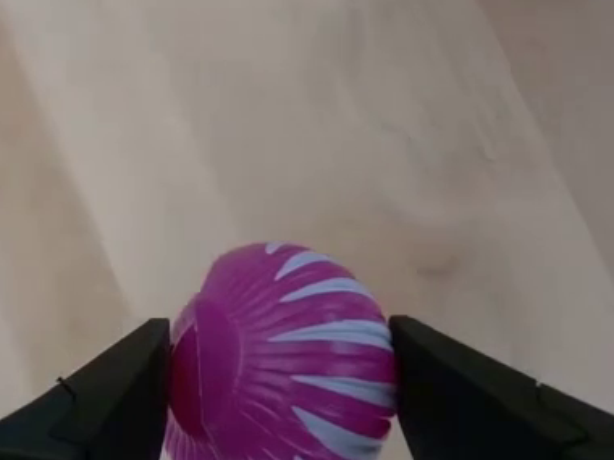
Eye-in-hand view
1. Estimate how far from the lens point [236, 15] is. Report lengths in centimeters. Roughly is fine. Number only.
17
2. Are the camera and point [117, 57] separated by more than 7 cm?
Yes.
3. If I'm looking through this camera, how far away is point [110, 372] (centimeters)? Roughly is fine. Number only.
7
